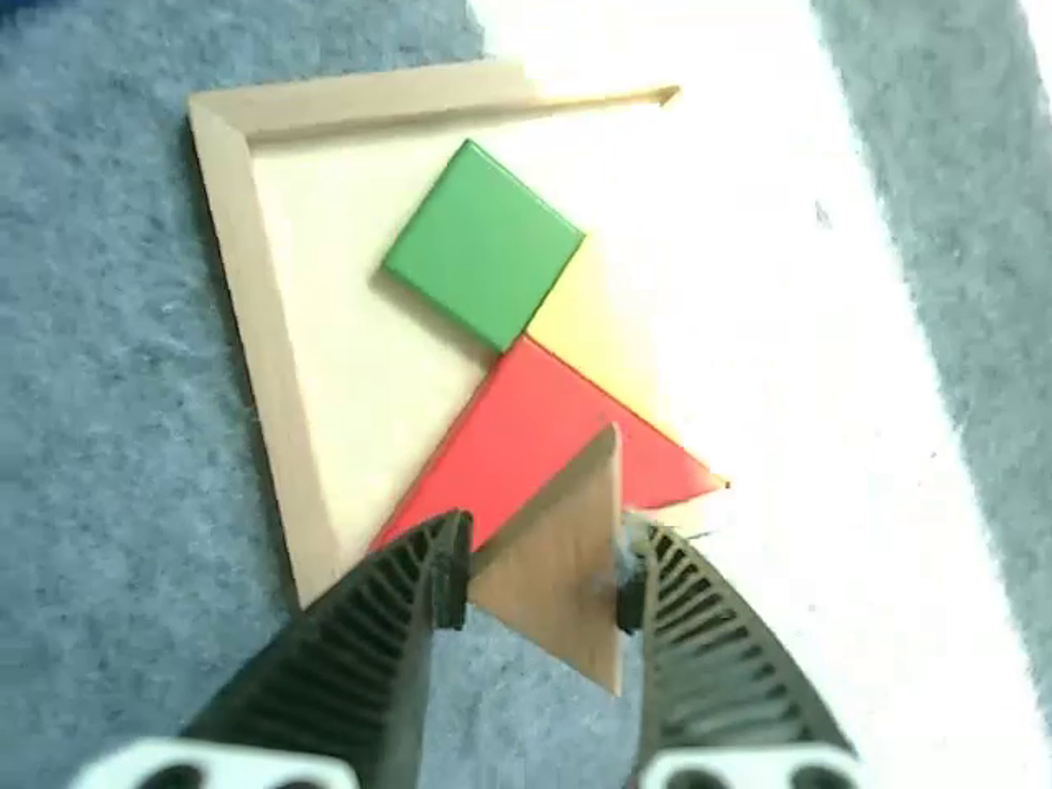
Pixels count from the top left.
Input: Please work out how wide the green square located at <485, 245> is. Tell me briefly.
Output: Approximately 3.6 cm.
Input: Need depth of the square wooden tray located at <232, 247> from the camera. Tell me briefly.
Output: The camera is 16.2 cm from the square wooden tray located at <232, 247>.
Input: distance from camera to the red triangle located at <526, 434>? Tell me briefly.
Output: About 17.9 cm from the camera.
